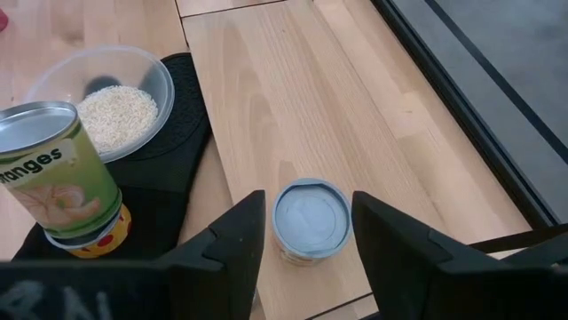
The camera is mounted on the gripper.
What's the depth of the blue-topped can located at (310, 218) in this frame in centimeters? ~22.8 cm
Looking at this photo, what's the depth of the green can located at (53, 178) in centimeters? ~21.2 cm
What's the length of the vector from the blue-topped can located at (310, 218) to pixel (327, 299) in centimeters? ~8.4 cm
